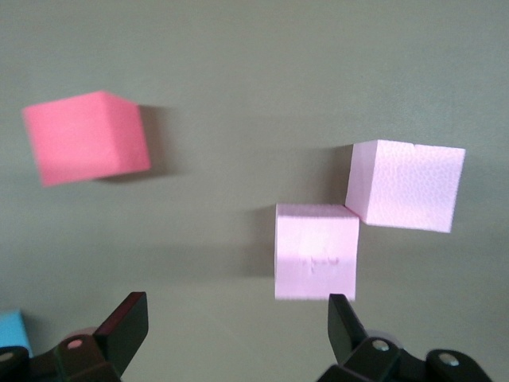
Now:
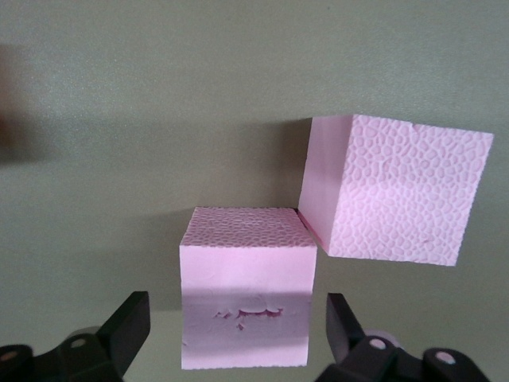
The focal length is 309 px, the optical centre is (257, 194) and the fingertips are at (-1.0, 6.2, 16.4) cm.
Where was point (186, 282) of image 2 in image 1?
[280, 240]
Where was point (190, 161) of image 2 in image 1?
[274, 174]
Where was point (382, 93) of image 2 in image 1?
[400, 127]
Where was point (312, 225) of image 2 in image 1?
[355, 210]
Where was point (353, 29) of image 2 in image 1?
[378, 88]
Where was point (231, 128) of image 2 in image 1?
[300, 152]
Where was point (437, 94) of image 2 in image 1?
[439, 126]
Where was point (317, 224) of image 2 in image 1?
[358, 208]
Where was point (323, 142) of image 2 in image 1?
[360, 158]
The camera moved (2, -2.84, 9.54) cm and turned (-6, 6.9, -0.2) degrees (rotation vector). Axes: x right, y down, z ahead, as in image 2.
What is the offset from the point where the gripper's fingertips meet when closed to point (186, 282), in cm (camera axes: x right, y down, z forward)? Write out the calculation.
Same point in image 1: (280, 240)
Lens distortion: small
Without the rotation = (280, 240) rotated by (6, -6.9, 0.2) degrees = (243, 207)
Shift in y = 207 - 282 = -75 px
Pixels from centre = 207 - 194 = 13 px
Depth = (focal length × move down - pixels from centre × move ahead) / shift = (309 × (-2.84) - 13 × 9.54) / (-75) = (-877.56 - 124.02) / (-75) = -1001.58 / (-75) = 13.4 cm
Right of the camera = (x - centre x) × depth / focal length = (186 - 257) × 13.4 / 309 = -3.1 cm
Down from the camera = (y - centre y) × depth / focal length = (282 - 194) × 13.4 / 309 = 3.8 cm
From the fingertips = (right, down, depth) - fingertips = (-3.1, 3.8, 13.4) - (-1.0, 6.2, 16.4) = (-2.1, -2.4, -3.0) cm
Between the fingers? no
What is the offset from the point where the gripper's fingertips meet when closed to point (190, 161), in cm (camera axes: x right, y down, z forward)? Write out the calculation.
Same point in image 1: (274, 174)
Lens distortion: small
Without the rotation = (274, 174) rotated by (6, -6.9, 0.2) degrees = (237, 141)
Shift in x = 237 - 190 = 47 px
Pixels from centre = 237 - 257 = -20 px
Depth = (focal length × move right - pixels from centre × move ahead) / shift = (309 × 2 - (-20) × 9.54) / 47 = (618 - (-190.8)) / 47 = 808.8 / 47 = 17.2 cm
Right of the camera = (x - centre x) × depth / focal length = (190 - 257) × 17.2 / 309 = -3.7 cm
Down from the camera = (y - centre y) × depth / focal length = (161 - 194) × 17.2 / 309 = -1.8 cm
From the fingertips = (right, down, depth) - fingertips = (-3.7, -1.8, 17.2) - (-1.0, 6.2, 16.4) = (-2.7, -8.0, 0.8) cm
Between the fingers? no
